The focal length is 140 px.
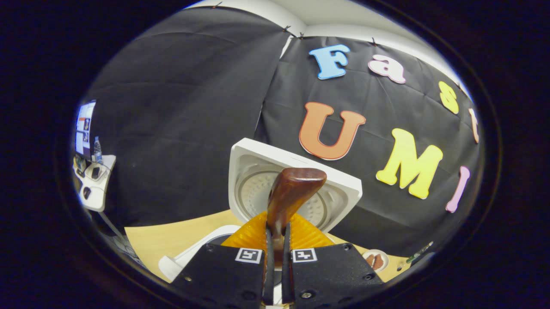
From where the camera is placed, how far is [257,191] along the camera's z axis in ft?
0.78

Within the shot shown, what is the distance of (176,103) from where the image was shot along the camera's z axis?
0.66m

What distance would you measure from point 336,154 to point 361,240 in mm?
575

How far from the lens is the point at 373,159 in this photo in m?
0.55

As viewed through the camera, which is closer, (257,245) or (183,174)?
(257,245)

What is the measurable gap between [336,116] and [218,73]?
766 millimetres

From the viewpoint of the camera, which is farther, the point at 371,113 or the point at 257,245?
the point at 371,113

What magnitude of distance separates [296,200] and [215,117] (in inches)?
30.96

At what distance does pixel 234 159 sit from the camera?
22.2 cm

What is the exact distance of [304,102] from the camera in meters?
0.73

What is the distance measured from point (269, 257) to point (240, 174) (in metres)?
0.19

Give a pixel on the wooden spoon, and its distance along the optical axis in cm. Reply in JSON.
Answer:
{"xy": [288, 193], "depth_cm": 8.2}

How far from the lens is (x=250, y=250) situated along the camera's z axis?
0.210 feet

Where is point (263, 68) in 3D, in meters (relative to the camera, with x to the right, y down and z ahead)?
(-0.083, -0.663, 0.730)

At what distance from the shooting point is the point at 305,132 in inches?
28.03

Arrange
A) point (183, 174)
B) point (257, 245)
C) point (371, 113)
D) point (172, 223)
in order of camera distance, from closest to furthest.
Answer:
point (257, 245) < point (172, 223) < point (371, 113) < point (183, 174)

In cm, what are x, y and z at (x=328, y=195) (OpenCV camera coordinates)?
(8.0, 6.7, 19.4)

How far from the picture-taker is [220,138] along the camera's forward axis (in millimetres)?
771
